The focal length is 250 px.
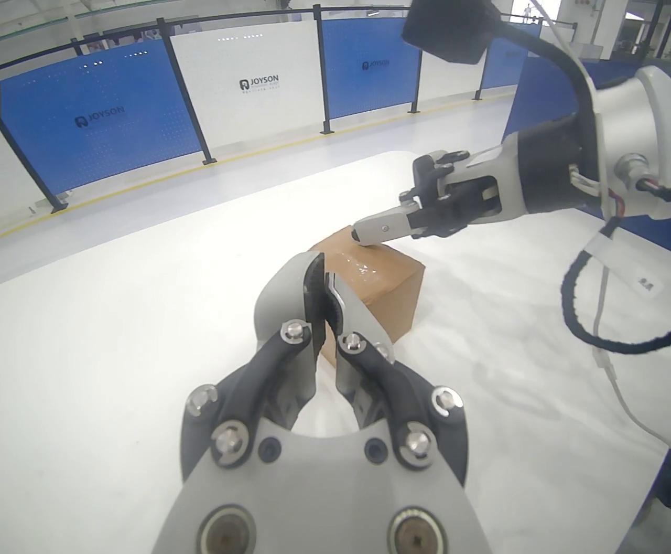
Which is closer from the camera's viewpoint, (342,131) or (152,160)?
(152,160)

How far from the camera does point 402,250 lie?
33.0 cm

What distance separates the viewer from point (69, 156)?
7.120 ft

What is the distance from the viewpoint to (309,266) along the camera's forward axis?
0.118m

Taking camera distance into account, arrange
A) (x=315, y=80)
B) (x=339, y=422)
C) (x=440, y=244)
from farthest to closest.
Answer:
(x=315, y=80), (x=440, y=244), (x=339, y=422)

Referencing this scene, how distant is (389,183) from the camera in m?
0.483

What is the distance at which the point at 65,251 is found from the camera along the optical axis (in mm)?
1730

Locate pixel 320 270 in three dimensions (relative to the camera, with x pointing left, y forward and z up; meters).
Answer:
(0.003, 0.122, 0.003)

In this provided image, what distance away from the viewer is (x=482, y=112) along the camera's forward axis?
3371 mm

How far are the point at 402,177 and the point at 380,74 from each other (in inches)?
133.51

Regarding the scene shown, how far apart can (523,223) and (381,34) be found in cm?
355.6

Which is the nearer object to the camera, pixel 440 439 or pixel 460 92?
pixel 440 439

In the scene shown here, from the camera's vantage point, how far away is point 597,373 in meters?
0.192

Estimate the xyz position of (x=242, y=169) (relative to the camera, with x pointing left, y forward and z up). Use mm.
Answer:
(861, 2588, 1115)

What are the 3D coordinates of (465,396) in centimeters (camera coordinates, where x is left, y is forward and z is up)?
(-10.9, 19.3, -9.4)

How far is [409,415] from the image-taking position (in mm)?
66

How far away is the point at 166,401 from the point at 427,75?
4.365 m

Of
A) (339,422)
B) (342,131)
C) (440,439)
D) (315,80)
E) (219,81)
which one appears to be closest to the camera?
(440,439)

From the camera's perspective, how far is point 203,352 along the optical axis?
0.240 metres

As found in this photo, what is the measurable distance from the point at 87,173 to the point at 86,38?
115.9 centimetres

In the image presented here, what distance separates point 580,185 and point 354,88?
11.784 ft

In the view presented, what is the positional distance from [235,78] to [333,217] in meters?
2.861

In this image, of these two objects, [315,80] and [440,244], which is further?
[315,80]
